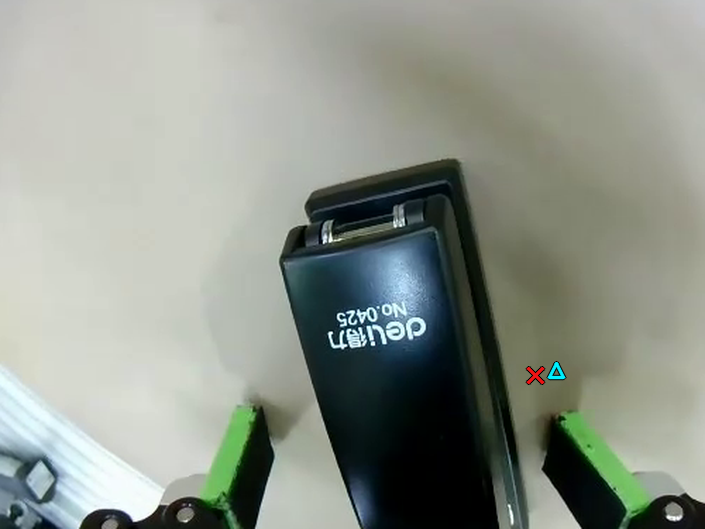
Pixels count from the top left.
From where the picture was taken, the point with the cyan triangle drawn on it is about 12 cm away.
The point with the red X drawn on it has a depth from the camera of 12 cm.
